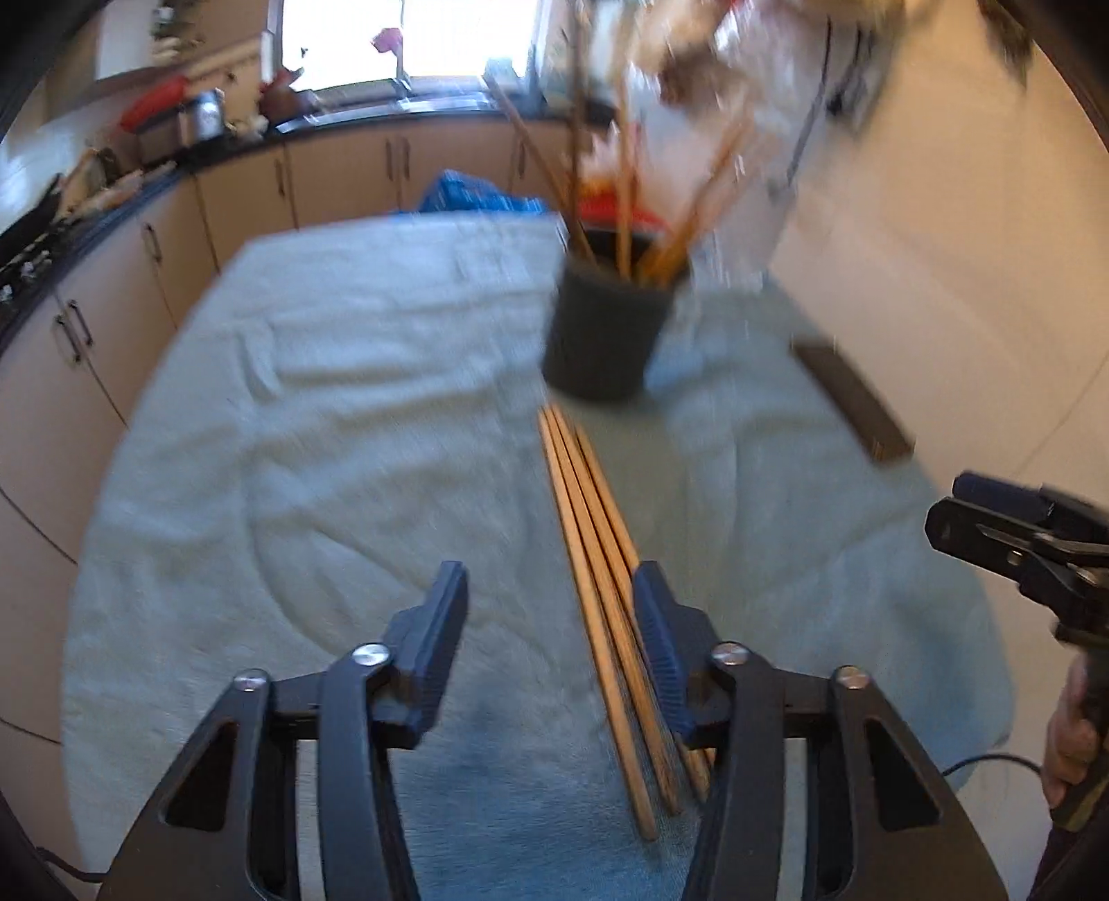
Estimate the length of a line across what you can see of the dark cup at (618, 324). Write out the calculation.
True size ≈ 6.7 cm
Endpoints: (555, 298), (656, 340)
Size in the image = √((656 − 555)² + (340 − 298)²) = 109 px
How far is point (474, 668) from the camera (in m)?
0.171
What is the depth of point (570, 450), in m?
0.253
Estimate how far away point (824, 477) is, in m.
0.278
